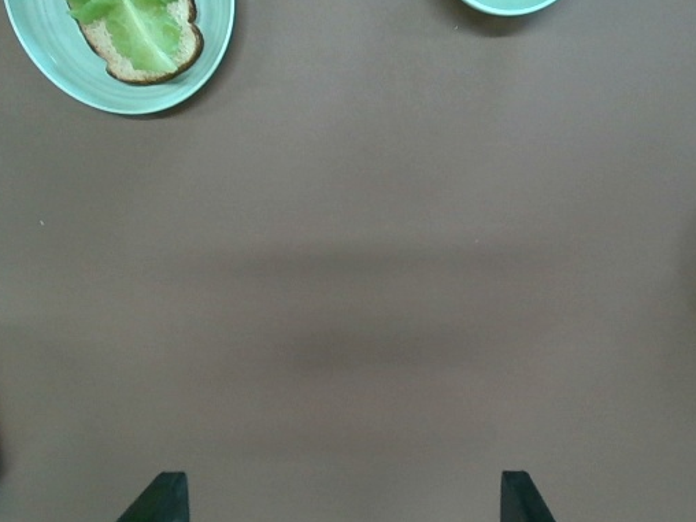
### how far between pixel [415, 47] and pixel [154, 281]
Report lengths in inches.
13.6

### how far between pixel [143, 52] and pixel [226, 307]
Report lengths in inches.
9.8

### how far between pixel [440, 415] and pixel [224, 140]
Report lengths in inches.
14.3

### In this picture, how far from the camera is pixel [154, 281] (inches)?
21.9

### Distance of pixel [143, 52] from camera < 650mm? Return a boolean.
true

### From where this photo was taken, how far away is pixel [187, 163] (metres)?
0.528

